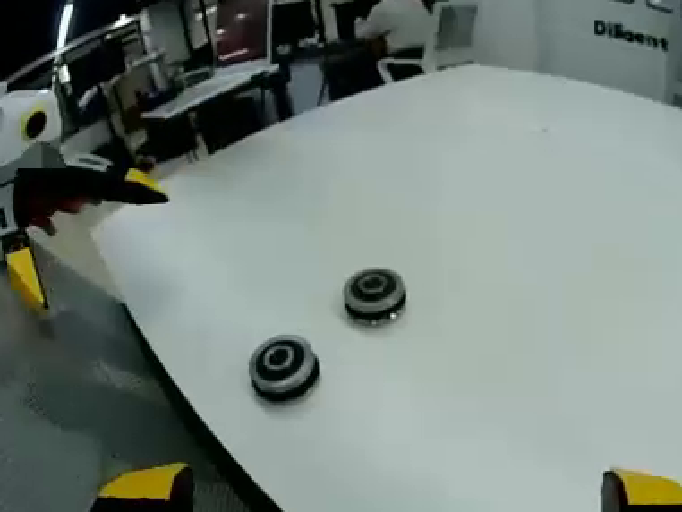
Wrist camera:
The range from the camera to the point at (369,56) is 2.01 m.
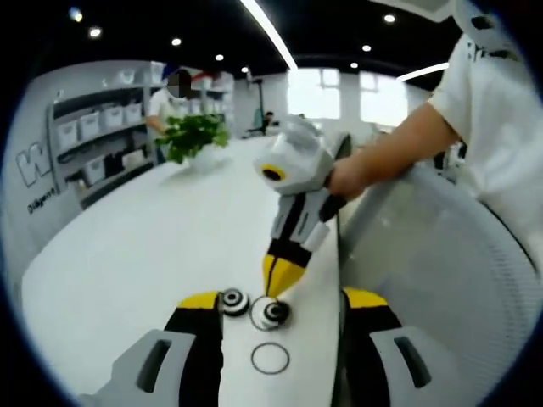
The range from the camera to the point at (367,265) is 0.25 m.
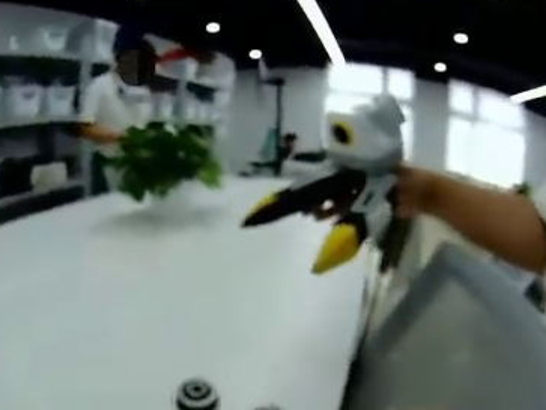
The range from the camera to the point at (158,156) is 0.87 m.
